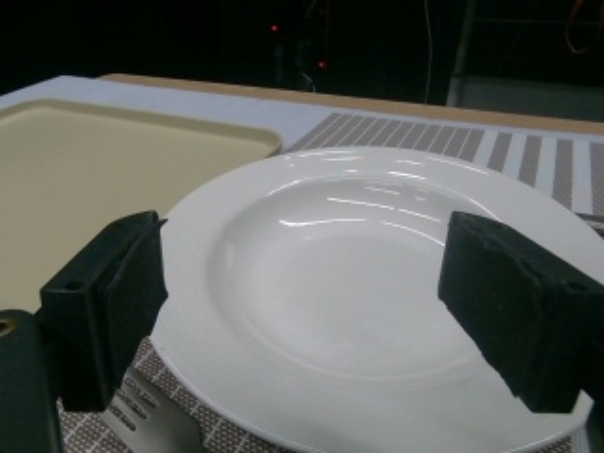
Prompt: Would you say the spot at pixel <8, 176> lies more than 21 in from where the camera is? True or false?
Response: false

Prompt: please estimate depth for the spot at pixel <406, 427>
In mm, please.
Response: Roughly 130 mm.

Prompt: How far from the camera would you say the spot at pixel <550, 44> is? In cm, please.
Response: Estimated at 141 cm.

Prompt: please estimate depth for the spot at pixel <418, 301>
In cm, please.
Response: Estimated at 21 cm.

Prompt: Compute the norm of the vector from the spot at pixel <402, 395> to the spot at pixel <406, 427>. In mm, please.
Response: 16 mm or so.

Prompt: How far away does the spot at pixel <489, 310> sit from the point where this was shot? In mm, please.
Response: Roughly 85 mm from the viewpoint.

